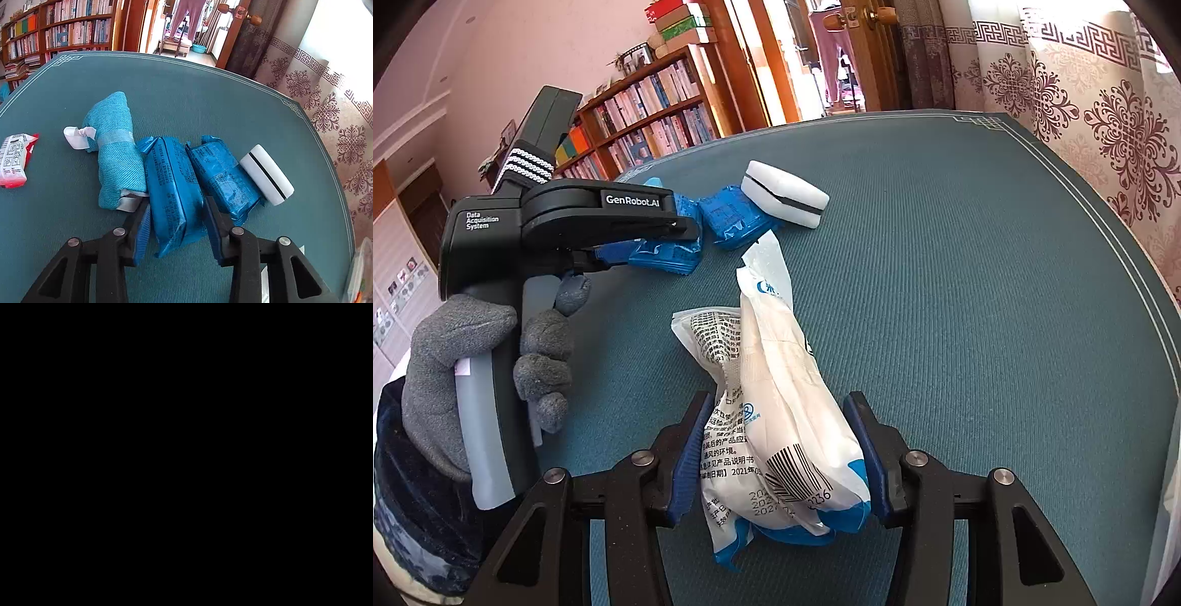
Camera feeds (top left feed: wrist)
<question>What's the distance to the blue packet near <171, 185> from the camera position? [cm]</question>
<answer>10.6 cm</answer>
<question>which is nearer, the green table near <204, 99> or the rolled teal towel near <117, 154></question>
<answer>the rolled teal towel</answer>
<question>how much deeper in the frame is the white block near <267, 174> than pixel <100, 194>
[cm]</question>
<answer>2.7 cm</answer>
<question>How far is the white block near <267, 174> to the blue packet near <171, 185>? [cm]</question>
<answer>9.2 cm</answer>
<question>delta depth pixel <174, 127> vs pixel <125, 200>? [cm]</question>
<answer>9.0 cm</answer>
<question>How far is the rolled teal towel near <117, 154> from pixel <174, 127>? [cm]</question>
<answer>9.8 cm</answer>
